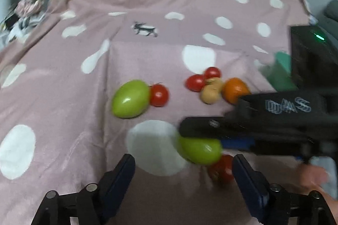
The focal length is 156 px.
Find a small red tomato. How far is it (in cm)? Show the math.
Location: (159, 95)
Edge pixels: (159, 107), (160, 83)
Span in the image = √((160 − 159)² + (107 − 83)²) = 24 px
Actual span ≈ 2.9 cm
Depth = focal length × actual span / span in the image = 156 × 2.9 / 24 = 18.8 cm
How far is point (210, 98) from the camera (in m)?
0.208
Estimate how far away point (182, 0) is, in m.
0.468
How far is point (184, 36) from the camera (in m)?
0.363
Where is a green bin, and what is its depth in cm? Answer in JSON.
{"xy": [280, 70], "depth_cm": 22.7}
